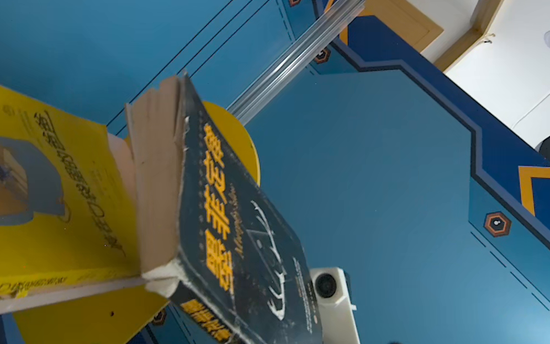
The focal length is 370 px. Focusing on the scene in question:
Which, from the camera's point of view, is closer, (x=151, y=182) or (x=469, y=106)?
(x=151, y=182)

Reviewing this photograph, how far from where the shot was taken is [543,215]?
73.7 centimetres

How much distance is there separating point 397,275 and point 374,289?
0.051 meters

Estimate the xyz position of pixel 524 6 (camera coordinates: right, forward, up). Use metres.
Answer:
(1.298, 2.028, 0.816)

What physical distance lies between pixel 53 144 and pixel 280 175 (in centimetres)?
62.3

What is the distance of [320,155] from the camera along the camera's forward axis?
858 millimetres

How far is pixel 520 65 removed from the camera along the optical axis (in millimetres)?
2367

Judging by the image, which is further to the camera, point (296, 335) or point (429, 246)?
point (429, 246)

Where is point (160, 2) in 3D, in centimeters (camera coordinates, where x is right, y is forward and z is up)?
(-17.6, 54.4, 24.2)

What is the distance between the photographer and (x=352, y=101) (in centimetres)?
86.3

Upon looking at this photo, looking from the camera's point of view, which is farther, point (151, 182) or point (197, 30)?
point (197, 30)

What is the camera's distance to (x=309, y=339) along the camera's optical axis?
29.0 centimetres

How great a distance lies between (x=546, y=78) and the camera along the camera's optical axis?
228.9cm

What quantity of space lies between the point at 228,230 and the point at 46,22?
0.413m

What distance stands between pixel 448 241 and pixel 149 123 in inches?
27.97

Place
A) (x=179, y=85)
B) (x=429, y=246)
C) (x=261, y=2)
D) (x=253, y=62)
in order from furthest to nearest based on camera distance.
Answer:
(x=253, y=62) > (x=429, y=246) > (x=261, y=2) > (x=179, y=85)

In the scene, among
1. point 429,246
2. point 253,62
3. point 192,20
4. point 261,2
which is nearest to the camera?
point 192,20

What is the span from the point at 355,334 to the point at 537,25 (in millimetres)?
2306

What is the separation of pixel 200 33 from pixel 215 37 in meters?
0.040

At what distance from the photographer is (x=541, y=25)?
203.1 cm

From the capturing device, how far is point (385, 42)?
870 mm

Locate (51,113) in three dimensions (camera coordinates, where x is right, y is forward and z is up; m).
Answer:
(-0.186, 0.292, 0.045)

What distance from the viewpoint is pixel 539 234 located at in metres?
0.733
